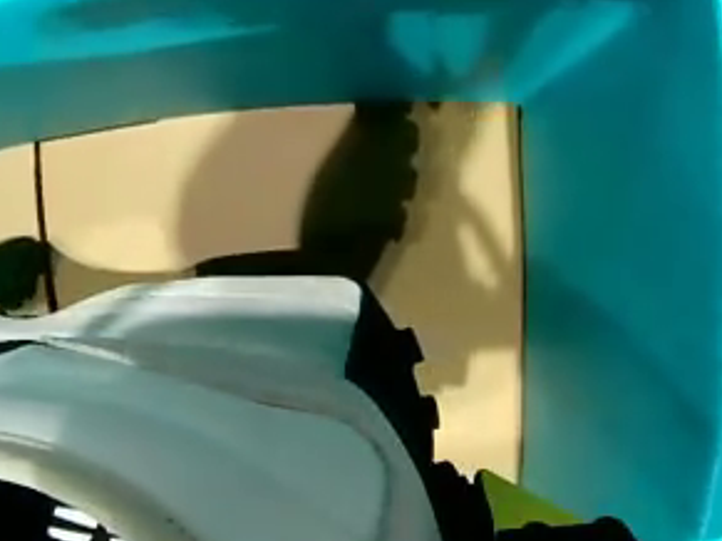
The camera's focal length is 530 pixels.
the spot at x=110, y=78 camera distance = 13.1 centimeters
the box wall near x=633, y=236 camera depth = 10.1 centimeters
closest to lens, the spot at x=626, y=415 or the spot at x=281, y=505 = The spot at x=281, y=505
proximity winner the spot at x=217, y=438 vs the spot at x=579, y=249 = The spot at x=217, y=438
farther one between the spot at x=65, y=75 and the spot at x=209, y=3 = The spot at x=65, y=75
